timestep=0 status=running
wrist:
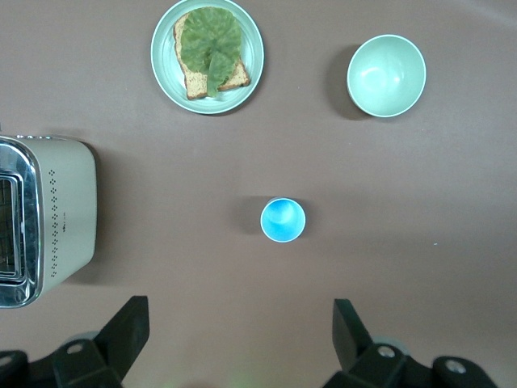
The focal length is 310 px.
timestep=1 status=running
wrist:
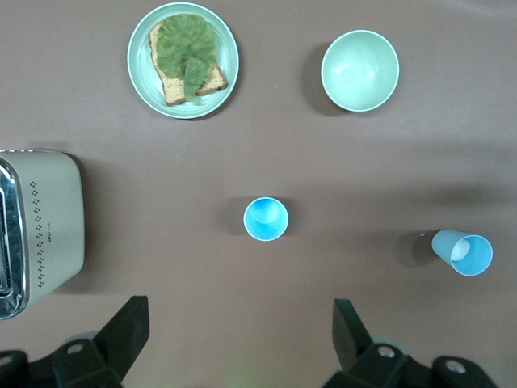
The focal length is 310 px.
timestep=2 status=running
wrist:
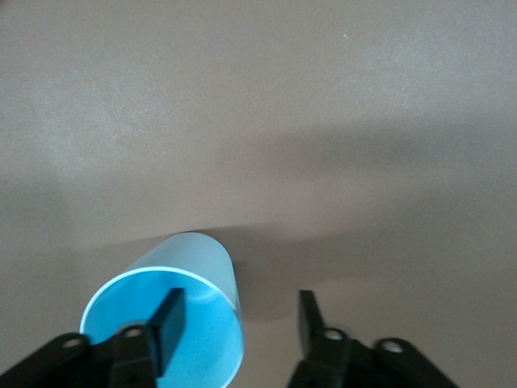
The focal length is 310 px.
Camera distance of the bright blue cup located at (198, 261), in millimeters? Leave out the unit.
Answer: 161
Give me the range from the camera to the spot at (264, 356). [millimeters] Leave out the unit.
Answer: 245
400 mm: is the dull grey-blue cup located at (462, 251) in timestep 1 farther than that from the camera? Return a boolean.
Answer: true
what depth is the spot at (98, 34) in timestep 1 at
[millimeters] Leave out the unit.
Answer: 570
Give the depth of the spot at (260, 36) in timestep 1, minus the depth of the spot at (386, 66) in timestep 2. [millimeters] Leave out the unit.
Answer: 373
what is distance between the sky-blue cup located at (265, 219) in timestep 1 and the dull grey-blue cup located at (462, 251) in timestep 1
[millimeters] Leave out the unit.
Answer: 393
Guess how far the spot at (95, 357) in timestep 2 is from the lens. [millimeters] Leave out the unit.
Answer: 107
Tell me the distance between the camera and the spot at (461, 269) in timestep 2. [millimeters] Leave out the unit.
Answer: 235
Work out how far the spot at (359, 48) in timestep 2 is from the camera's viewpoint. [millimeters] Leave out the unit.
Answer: 200
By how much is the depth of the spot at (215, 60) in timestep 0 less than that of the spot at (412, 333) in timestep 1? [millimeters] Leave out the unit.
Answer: 135
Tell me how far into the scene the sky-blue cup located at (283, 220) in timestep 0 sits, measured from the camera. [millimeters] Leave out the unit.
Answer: 611
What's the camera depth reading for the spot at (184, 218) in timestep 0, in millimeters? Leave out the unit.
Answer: 621
